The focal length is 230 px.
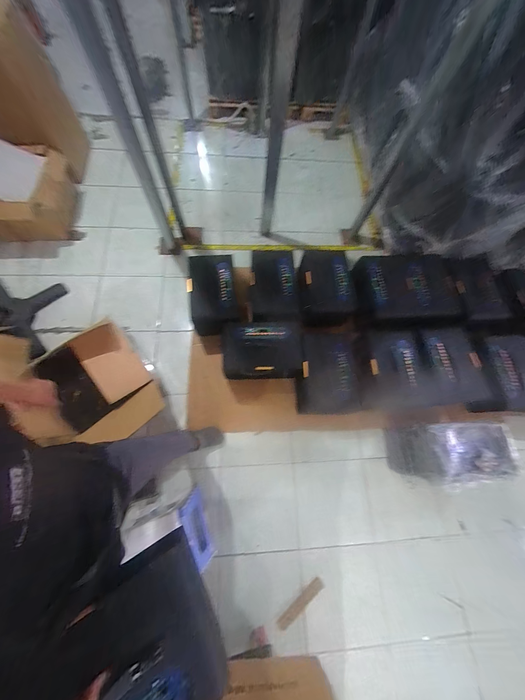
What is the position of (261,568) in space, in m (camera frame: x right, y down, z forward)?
(-0.003, 1.077, 1.156)

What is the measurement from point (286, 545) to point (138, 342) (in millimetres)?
1364

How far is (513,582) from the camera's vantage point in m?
1.124

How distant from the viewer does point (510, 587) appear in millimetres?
1116

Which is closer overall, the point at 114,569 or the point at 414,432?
the point at 114,569

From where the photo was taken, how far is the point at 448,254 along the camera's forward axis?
1.416 metres

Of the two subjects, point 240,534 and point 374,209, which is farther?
point 374,209

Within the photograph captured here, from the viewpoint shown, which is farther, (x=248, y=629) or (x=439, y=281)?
(x=439, y=281)

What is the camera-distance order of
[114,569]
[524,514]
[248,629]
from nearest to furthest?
[114,569] → [248,629] → [524,514]

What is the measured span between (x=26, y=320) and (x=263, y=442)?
1.500m

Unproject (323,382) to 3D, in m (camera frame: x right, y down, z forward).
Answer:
(0.332, 0.174, 1.276)

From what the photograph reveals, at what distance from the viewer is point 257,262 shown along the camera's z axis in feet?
4.607

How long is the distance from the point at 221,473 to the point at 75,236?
5.700 ft

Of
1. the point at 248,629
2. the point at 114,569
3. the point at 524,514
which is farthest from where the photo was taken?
the point at 524,514

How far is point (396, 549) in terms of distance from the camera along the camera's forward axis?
3.899 ft

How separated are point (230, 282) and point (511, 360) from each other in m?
1.598

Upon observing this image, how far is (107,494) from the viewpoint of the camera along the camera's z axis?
0.560 metres

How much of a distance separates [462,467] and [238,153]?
94.47 inches

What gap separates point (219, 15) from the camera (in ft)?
4.599

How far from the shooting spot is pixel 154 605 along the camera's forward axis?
0.466m

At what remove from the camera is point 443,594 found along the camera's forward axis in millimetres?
1130

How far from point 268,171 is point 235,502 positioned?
2007 mm

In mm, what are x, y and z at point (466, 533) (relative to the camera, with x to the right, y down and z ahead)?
(1095, 984, 1260)
